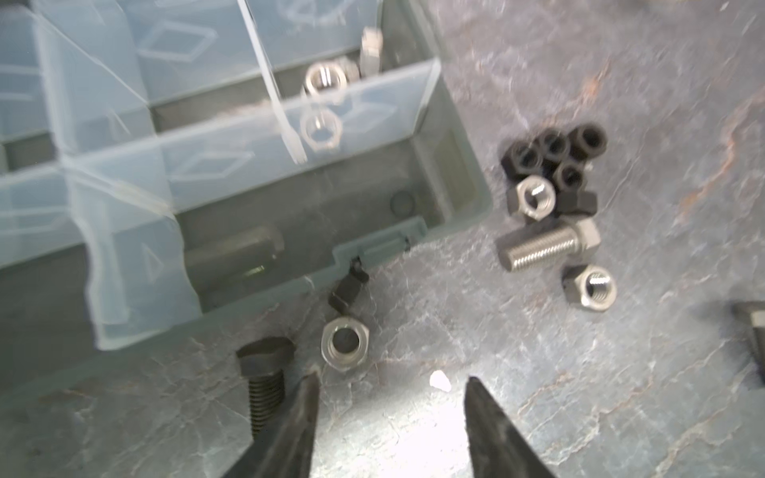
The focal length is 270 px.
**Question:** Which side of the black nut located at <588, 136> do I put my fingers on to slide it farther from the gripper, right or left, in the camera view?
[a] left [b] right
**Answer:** a

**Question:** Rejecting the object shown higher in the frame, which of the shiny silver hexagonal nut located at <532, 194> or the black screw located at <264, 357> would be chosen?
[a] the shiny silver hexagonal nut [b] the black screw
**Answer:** b

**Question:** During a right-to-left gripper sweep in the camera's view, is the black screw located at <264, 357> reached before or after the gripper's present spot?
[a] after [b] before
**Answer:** a

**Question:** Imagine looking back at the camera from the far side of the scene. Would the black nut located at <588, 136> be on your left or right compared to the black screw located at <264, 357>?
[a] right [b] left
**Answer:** b

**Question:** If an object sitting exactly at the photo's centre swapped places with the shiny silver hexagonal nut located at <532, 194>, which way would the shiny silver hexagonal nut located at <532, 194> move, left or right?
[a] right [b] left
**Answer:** b

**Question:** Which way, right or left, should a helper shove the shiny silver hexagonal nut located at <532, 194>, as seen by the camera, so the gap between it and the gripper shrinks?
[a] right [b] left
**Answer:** b

